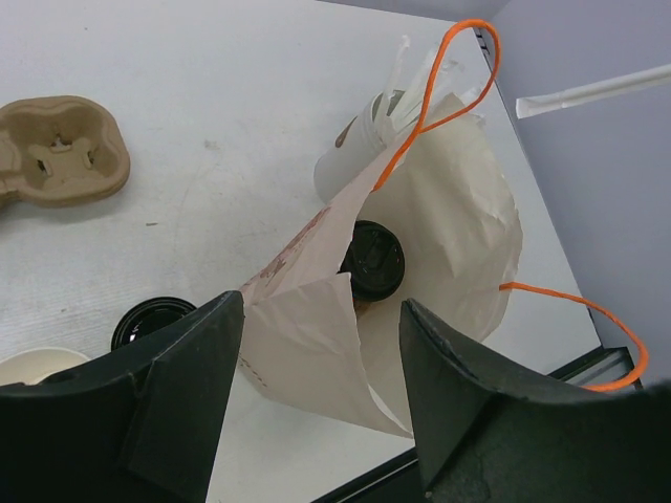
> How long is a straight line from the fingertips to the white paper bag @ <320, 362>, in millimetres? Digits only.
157
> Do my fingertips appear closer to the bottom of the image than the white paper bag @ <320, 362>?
no
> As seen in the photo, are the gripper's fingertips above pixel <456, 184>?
no
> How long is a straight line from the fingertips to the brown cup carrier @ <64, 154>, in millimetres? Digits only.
408
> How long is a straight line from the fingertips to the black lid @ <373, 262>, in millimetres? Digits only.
288
